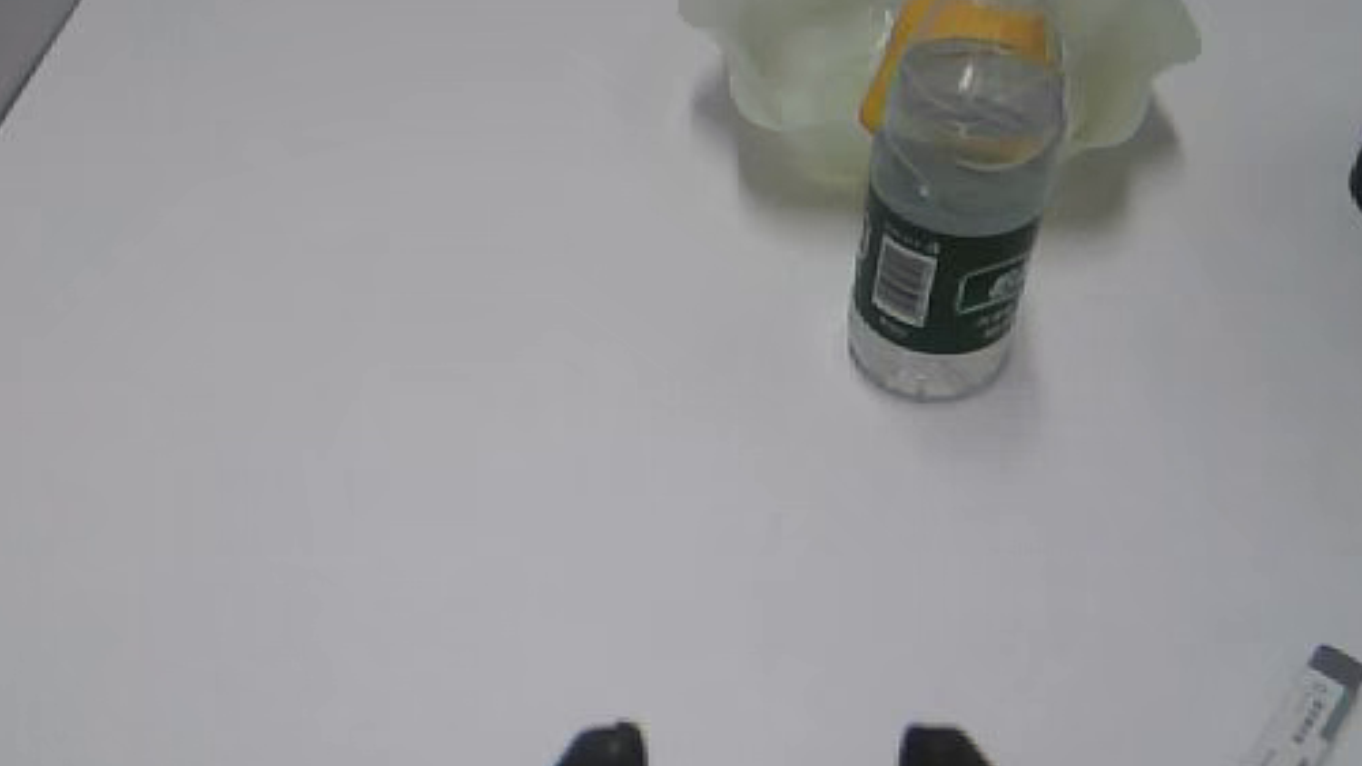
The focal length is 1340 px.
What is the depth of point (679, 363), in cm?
48.4
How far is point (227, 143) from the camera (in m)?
0.559
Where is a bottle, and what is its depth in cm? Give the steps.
Location: (965, 145)
Endpoints: (877, 132), (1059, 142)
Size in pixels = √((1059 − 877)² + (142 − 132)²) = 182 px
Real size ≈ 5.5 cm
Distance from the camera = focal length × real size / size in pixels = 1340 × 5.5 / 182 = 40.5 cm
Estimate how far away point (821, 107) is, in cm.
58.8
